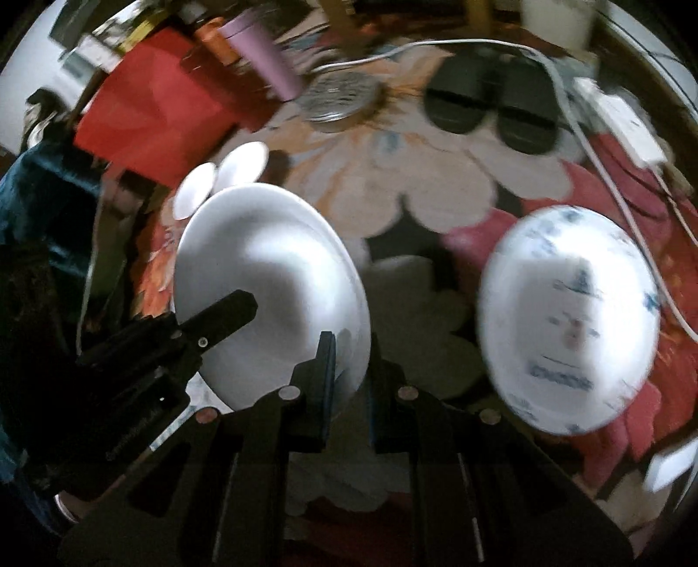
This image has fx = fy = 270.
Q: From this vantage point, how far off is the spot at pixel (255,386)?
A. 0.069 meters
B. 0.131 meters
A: B
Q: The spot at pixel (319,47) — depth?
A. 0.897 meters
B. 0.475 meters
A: B
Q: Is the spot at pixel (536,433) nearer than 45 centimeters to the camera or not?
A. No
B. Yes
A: B
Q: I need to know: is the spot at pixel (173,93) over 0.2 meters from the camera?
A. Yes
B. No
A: A
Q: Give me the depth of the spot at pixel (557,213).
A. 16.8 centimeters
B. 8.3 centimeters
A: A
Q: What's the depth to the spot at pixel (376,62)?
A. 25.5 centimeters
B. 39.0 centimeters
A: B
